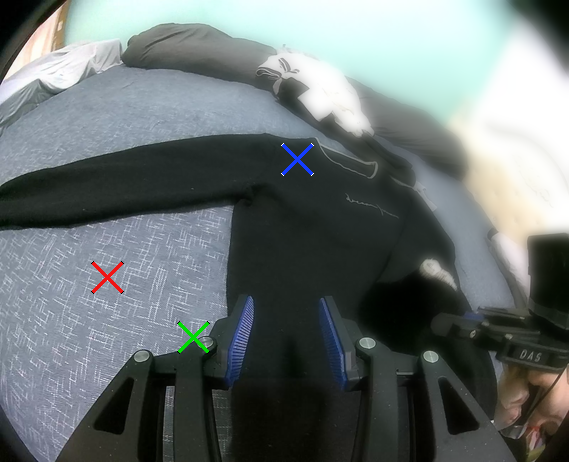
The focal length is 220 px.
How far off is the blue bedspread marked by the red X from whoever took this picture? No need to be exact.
approx. 143 millimeters
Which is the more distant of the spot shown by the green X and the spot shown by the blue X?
the spot shown by the blue X
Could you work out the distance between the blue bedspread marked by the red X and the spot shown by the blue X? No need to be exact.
approx. 326 millimeters
